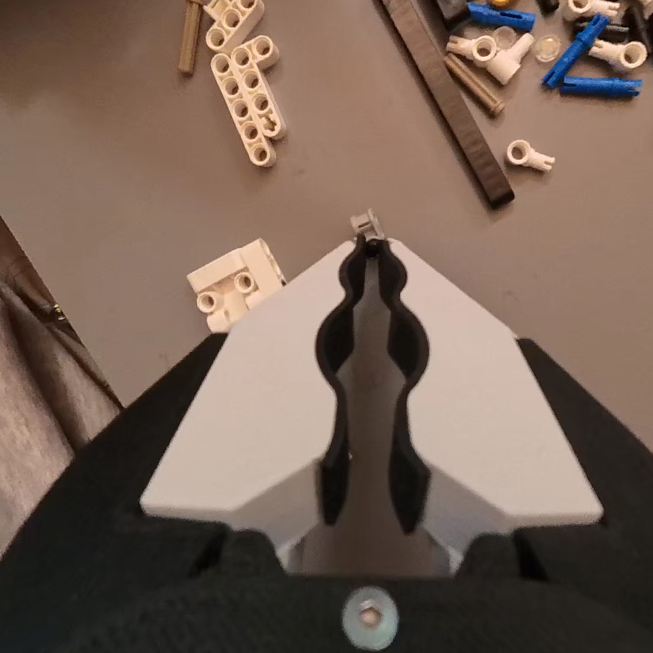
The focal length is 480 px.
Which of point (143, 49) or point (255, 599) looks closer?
point (255, 599)

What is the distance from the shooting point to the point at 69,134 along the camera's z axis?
185mm

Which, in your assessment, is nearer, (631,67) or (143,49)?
(631,67)

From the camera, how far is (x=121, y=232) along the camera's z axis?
18.9 centimetres

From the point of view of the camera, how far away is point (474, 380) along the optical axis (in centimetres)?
8.3

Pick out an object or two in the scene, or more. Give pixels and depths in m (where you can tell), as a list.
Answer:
- grey table [638,333]: 0.157 m
- white block [234,286]: 0.182 m
- long black beam [439,84]: 0.147 m
- small light grey connector [366,222]

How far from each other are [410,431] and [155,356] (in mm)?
146

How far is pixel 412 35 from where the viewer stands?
146 mm

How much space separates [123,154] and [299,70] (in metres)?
0.07

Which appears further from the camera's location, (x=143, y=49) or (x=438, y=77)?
(x=143, y=49)

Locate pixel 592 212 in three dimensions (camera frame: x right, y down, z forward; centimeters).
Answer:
(9.1, -3.9, 15.2)

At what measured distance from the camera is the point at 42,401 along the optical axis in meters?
0.24

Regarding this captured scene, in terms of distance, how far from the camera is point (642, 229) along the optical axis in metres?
0.15

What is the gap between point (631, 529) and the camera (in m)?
0.06

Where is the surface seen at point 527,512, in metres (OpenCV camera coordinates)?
(0.027, 0.024, 0.064)

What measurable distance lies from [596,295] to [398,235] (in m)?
0.07

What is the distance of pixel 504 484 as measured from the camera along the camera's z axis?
0.221ft

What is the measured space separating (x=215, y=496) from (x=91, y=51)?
0.18m
